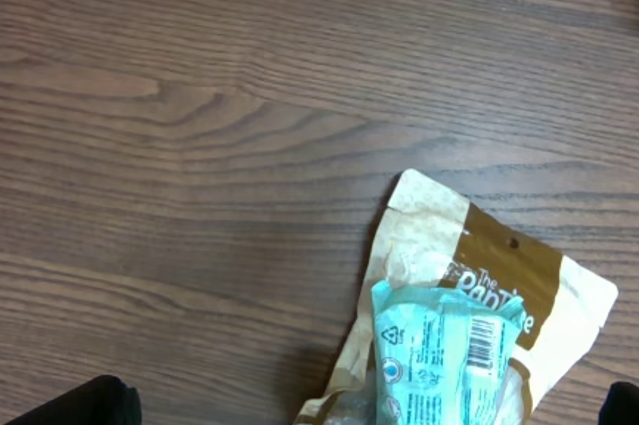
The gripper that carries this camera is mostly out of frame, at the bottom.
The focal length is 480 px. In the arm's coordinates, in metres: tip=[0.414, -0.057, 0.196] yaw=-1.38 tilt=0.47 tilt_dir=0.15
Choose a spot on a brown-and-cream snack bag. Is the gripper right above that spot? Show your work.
Brown-and-cream snack bag: at (441, 247)
Going straight down, the gripper lands at: (351, 295)
Offset right in the image ≈ 0.049 m
Offset up in the image ≈ 0.030 m
Image right, in the arm's axes = (cos(yaw), sin(yaw)) = (cos(-1.38), sin(-1.38)) = (0.190, -0.982)
Image up, in the arm's axes = (-sin(yaw), cos(yaw)) = (0.982, 0.190)
Move = offset right * image right + offset up * image up = 0.049 * (0.190, -0.982) + 0.030 * (0.982, 0.190) = (0.039, -0.042) m
New position = tip + move = (0.414, -0.057) + (0.039, -0.042) = (0.453, -0.099) m
Length of the move = sqrt(0.039^2 + (-0.042)^2) = 0.057 m
Lined up (within 0.02 m)? 0.057 >= 0.02, so no
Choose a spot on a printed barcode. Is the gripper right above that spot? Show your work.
Printed barcode: at (484, 338)
Going straight down, the gripper lands at: (351, 295)
Offset right in the image ≈ 0.067 m
Offset up in the image ≈ -0.016 m
Image right, in the arm's axes = (cos(yaw), sin(yaw)) = (cos(-1.38), sin(-1.38)) = (0.190, -0.982)
Image up, in the arm's axes = (-sin(yaw), cos(yaw)) = (0.982, 0.190)
Move = offset right * image right + offset up * image up = 0.067 * (0.190, -0.982) + (-0.016) * (0.982, 0.190) = (-0.003, -0.069) m
New position = tip + move = (0.414, -0.057) + (-0.003, -0.069) = (0.411, -0.126) m
Length of the move = sqrt((-0.003)^2 + (-0.069)^2) = 0.069 m
Lined up (within 0.02 m)? 0.069 >= 0.02, so no
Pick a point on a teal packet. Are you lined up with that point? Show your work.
Teal packet: at (444, 338)
Going straight down, the gripper lands at: (351, 295)
Offset right in the image ≈ 0.047 m
Offset up in the image ≈ -0.016 m
Image right, in the arm's axes = (cos(yaw), sin(yaw)) = (cos(-1.38), sin(-1.38)) = (0.190, -0.982)
Image up, in the arm's axes = (-sin(yaw), cos(yaw)) = (0.982, 0.190)
Move = offset right * image right + offset up * image up = 0.047 * (0.190, -0.982) + (-0.016) * (0.982, 0.190) = (-0.007, -0.049) m
New position = tip + move = (0.414, -0.057) + (-0.007, -0.049) = (0.407, -0.106) m
Length of the move = sqrt((-0.007)^2 + (-0.049)^2) = 0.049 m
Lined up (within 0.02 m)? 0.049 >= 0.02, so no
